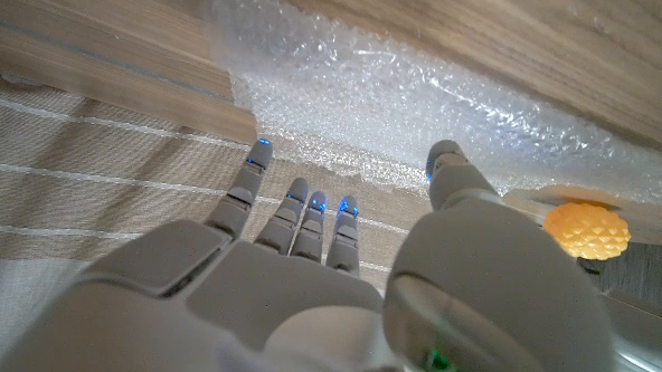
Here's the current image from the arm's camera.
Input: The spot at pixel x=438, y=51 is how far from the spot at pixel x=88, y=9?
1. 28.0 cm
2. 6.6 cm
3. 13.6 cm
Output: 1.
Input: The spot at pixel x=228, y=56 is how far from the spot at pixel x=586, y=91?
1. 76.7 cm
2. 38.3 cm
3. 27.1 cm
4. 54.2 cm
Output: 3.
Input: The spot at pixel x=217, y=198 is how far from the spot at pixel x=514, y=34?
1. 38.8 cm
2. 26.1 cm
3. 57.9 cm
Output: 3.
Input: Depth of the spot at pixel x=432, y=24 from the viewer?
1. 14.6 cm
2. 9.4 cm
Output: 1.
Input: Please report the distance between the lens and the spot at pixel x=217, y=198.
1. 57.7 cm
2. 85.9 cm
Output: 1.
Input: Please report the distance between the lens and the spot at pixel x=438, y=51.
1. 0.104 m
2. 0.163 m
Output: 2.
